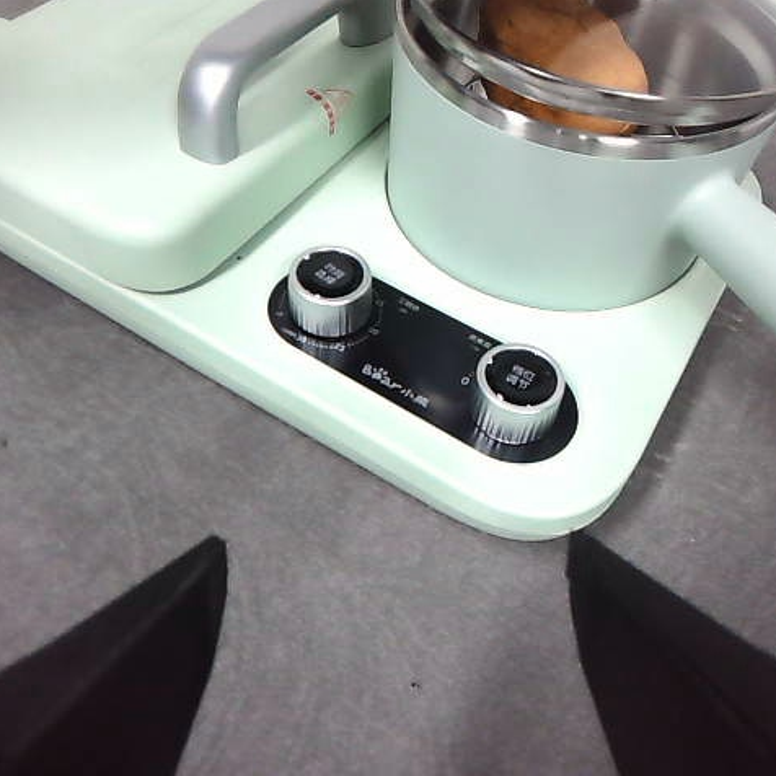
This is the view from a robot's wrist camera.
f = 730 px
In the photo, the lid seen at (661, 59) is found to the right of the gripper.
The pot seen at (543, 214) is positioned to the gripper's right.
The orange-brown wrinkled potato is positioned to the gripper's right.
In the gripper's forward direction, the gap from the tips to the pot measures seventeen centimetres.
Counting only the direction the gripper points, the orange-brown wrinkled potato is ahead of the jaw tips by twenty-two centimetres.
